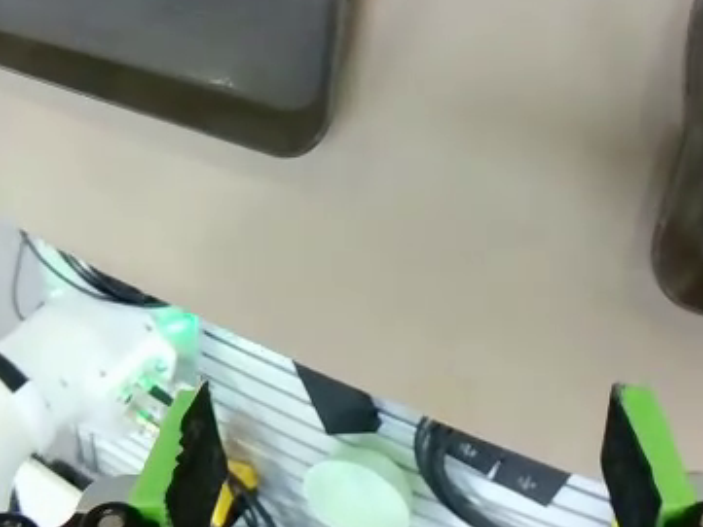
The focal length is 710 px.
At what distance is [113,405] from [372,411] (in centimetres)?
27.7

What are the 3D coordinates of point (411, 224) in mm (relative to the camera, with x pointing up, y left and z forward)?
(22, -35, 406)

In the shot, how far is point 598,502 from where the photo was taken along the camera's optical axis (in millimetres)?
620

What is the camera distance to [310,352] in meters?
0.487

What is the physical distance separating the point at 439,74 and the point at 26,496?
1001 millimetres

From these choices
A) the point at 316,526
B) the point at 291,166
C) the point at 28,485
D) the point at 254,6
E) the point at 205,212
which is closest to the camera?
the point at 254,6

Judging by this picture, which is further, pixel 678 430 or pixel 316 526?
pixel 316 526

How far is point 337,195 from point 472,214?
0.271 feet

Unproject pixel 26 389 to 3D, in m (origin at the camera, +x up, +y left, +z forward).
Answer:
(-0.125, 0.310, 0.623)

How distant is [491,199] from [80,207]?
1.083ft

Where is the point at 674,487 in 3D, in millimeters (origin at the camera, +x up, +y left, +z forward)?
(-37, -51, 102)

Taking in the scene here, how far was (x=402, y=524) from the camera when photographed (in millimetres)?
675

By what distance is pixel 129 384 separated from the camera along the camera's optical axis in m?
0.724

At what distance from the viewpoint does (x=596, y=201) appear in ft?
1.147

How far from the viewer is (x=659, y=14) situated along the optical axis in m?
0.294

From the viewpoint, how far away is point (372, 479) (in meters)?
0.669

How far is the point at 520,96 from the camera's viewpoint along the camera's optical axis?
343mm

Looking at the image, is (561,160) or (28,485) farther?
(28,485)

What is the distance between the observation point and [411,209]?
40.1cm

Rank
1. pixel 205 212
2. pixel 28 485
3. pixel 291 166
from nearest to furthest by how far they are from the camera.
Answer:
pixel 291 166
pixel 205 212
pixel 28 485

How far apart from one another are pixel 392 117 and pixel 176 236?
0.646 feet

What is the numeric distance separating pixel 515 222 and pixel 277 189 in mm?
150
